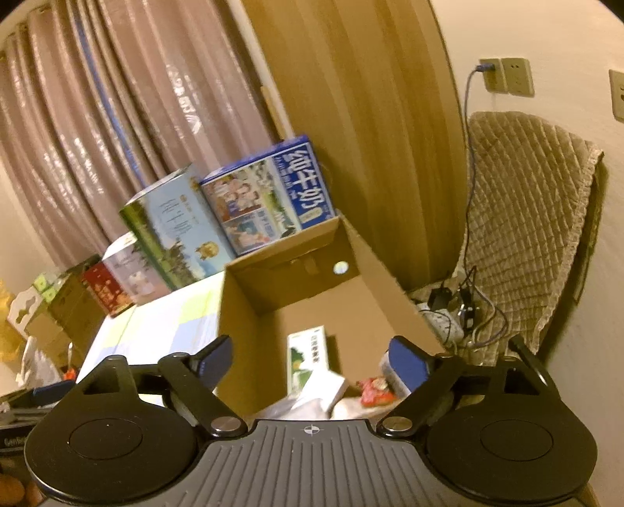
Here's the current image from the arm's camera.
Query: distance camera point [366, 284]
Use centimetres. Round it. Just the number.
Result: 52
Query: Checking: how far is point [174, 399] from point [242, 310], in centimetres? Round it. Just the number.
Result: 41
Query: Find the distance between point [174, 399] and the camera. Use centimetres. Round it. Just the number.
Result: 7
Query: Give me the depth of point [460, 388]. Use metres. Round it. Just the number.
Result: 0.08
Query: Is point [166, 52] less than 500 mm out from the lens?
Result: Nope.
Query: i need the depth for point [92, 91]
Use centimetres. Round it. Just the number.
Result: 105
